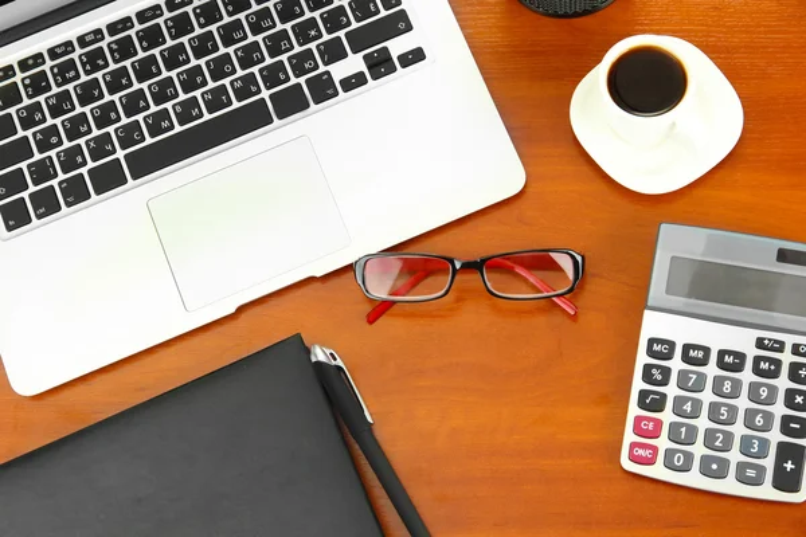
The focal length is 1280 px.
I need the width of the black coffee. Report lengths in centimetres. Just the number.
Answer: 4.5
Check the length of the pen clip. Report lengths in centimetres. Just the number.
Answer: 5.7
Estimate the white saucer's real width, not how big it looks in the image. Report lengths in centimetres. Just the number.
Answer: 9.7
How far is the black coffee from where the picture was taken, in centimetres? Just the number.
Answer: 72.5
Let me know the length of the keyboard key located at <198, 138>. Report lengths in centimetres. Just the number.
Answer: 9.3
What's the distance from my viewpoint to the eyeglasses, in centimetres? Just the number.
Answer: 77.7
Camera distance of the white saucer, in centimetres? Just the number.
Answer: 75.7
